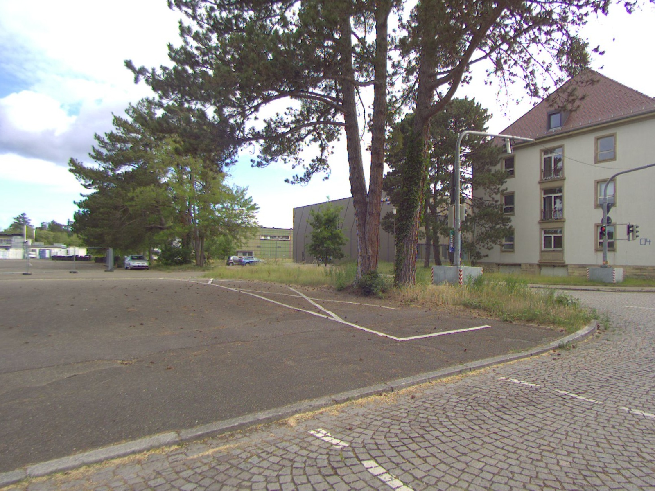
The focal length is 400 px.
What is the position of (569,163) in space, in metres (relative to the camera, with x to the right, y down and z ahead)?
(20.83, -6.74, 34.97)

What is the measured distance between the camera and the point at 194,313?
28.3ft

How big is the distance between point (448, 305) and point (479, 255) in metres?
34.1

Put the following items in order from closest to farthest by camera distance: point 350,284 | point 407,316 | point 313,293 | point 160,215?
1. point 407,316
2. point 313,293
3. point 350,284
4. point 160,215

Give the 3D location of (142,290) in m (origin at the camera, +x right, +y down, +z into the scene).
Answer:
(-5.43, 1.27, 11.77)

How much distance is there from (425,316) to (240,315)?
408cm

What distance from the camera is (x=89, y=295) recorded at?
414 inches

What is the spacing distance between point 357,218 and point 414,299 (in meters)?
3.94

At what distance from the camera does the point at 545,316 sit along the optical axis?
8.67m

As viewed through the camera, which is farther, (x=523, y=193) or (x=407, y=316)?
(x=523, y=193)

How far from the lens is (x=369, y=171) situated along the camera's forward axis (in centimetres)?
1380

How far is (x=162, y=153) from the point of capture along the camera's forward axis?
3789cm

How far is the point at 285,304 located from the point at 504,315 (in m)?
5.21

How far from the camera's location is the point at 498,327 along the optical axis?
25.9 ft

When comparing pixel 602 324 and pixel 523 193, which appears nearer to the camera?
pixel 602 324

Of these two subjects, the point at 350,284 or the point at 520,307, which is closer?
the point at 520,307

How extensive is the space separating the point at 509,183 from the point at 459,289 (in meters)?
30.7

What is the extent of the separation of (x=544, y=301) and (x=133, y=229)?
1736 inches

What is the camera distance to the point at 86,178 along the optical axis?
4159cm

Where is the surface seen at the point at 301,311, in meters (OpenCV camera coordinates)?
(-0.60, 1.45, 9.23)

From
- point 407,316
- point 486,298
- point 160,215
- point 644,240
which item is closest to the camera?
point 407,316

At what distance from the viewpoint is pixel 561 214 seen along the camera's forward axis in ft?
116

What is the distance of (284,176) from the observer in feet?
63.7
